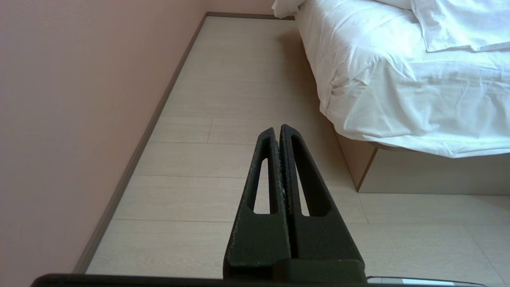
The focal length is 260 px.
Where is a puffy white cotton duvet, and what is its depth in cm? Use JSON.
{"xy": [411, 99], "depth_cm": 66.4}
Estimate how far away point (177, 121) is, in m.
1.25
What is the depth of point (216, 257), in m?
0.78
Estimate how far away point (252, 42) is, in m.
2.11
